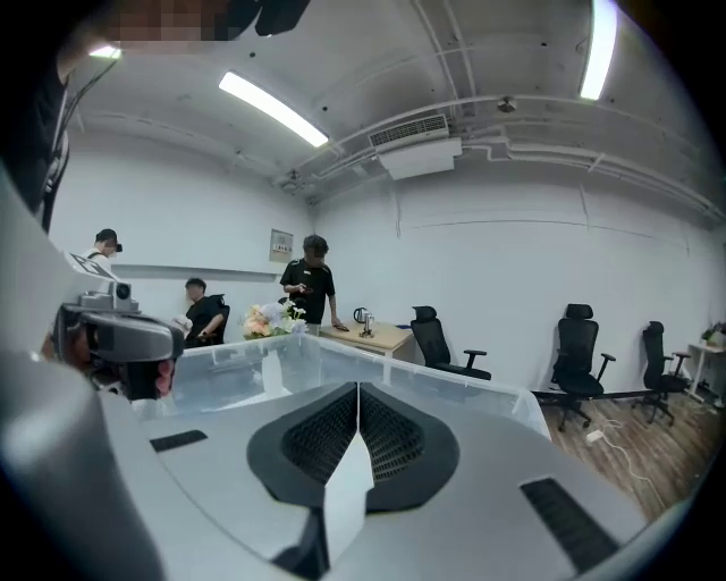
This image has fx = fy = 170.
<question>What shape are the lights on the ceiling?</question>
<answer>Long, narrow strips</answer>
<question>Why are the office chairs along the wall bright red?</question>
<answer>They aren't red; they're black.</answer>
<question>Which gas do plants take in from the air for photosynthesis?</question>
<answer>Carbon dioxide</answer>
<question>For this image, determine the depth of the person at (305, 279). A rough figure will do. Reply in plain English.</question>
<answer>Looking through the camera, the person at (305, 279) is about 1.6 meters away.</answer>
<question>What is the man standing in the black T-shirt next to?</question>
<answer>A wooden desk</answer>
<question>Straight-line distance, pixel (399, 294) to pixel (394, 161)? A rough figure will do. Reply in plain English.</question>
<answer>The segment joining pixel (399, 294) and pixel (394, 161) has a length of 1.7 meters.</answer>
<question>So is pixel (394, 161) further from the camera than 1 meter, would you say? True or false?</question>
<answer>true</answer>
